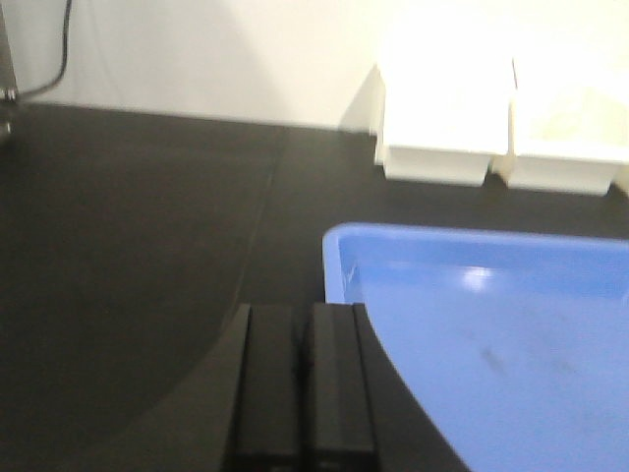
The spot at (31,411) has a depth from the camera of 29.2 centimetres.
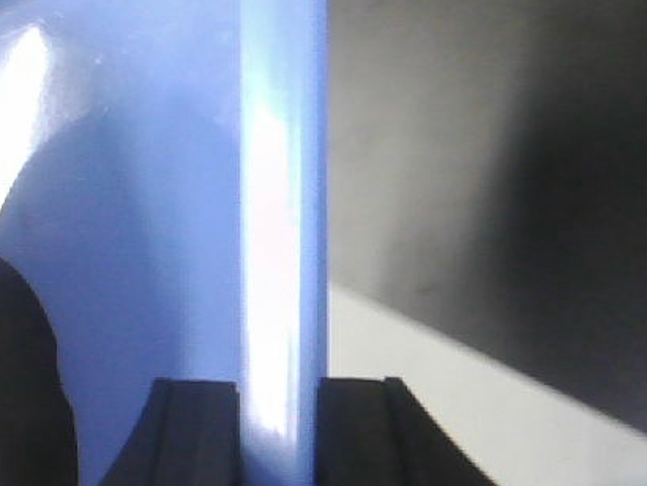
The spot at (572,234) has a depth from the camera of 32.9 centimetres.
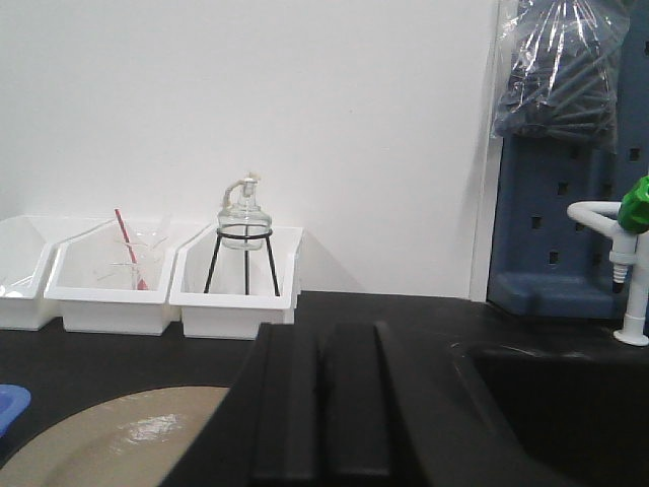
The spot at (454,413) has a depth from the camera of 8.1 centimetres.
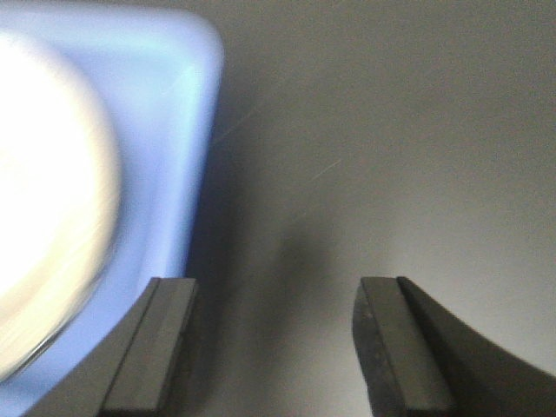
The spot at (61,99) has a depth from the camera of 26.3 centimetres.
